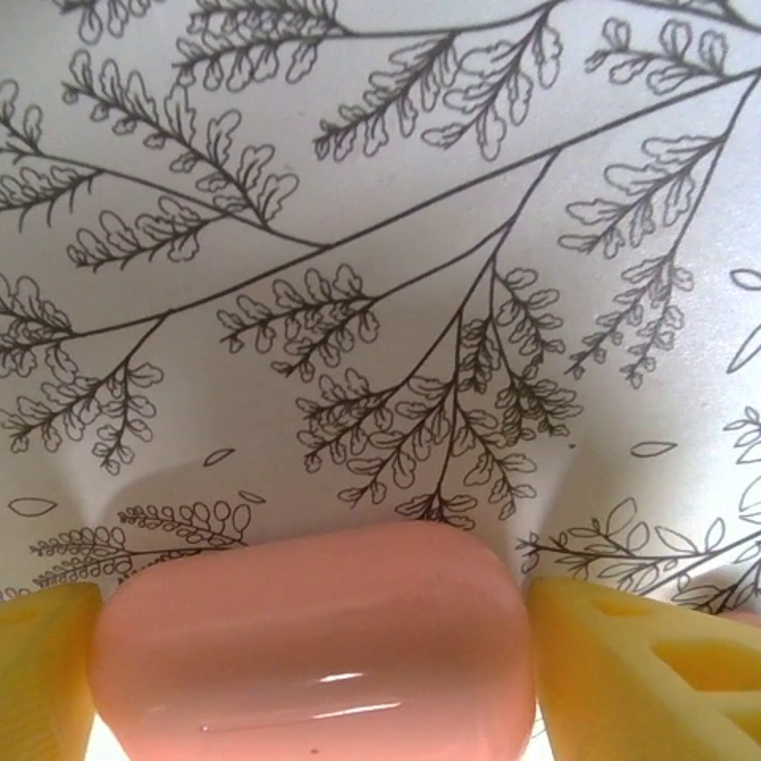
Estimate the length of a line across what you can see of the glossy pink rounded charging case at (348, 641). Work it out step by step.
Physical size ≈ 5.6 cm
Opposite edges: (95, 641), (530, 641)
Size in the image = 530 - 95 = 435 px
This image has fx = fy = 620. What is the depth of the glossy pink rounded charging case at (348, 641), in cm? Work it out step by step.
Distance from the camera = focal length · physical size / size in the image = 620 · 5.6 / 435 = 8.0 cm
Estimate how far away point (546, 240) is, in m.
0.07
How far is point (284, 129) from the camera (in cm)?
6.6
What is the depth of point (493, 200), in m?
0.07
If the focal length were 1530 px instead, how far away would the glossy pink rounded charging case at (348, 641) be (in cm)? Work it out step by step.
Distance from the camera = focal length · physical size / size in the image = 1530 · 5.6 / 435 = 19.7 cm
